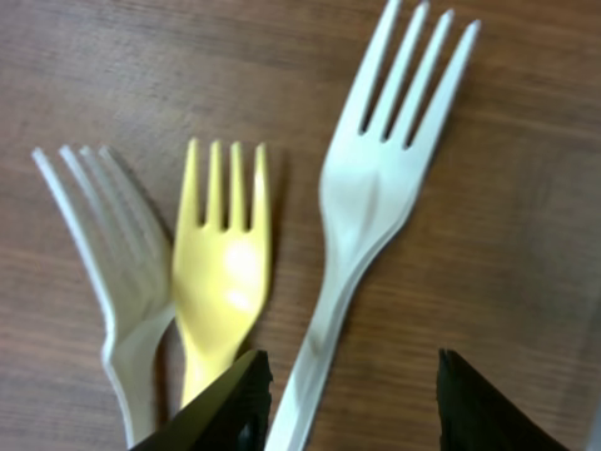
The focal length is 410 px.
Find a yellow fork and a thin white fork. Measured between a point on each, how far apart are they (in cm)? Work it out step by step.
Yellow fork: at (220, 257), depth ≈ 11.1 cm
Thin white fork: at (118, 233), depth ≈ 11.0 cm
Offset in the image plane ≈ 2.8 cm
Depth offset = 11.1 − 11.0 = 0.1 cm
Straight-line distance = √(offset in the image plane² + depth offset²) = √(2.8² + 0.1²) = 2.8 cm
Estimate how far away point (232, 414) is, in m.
0.07
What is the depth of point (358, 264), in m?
0.11
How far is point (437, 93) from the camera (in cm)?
10.8
